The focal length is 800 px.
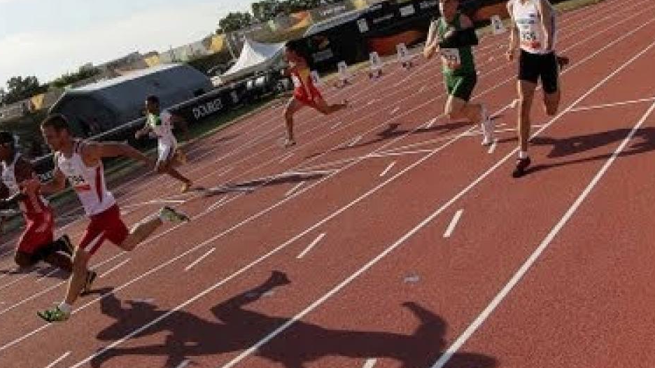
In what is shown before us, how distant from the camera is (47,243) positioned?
9758 mm

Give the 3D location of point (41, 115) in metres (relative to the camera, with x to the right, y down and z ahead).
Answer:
(-16.49, -3.98, 45.74)

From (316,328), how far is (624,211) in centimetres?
291

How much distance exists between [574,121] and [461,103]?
1.71 meters

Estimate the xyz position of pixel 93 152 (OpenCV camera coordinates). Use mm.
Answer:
(-2447, -333, 8308)

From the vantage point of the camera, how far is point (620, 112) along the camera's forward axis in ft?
36.1

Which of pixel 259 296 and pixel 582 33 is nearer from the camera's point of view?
pixel 259 296

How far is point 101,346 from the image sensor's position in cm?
782

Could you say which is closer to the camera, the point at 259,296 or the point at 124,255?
the point at 259,296

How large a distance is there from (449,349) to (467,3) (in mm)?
29081

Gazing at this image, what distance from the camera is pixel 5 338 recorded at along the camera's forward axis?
9.38 metres

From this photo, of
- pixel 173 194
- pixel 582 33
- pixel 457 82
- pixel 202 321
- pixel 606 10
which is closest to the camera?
pixel 202 321

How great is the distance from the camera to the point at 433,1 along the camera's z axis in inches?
1267

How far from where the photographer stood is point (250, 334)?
7.04 meters

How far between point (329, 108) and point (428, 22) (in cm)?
1764

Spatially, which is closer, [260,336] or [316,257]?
[260,336]

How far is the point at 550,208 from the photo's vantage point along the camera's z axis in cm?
782

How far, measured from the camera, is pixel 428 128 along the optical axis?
538 inches

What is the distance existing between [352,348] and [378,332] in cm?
25

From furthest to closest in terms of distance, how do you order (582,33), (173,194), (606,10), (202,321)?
(606,10) → (582,33) → (173,194) → (202,321)

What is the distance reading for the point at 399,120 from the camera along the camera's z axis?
1551 cm

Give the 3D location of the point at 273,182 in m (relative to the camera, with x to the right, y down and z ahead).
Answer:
(-0.91, -0.03, 13.61)

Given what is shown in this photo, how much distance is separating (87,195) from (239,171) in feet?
25.9
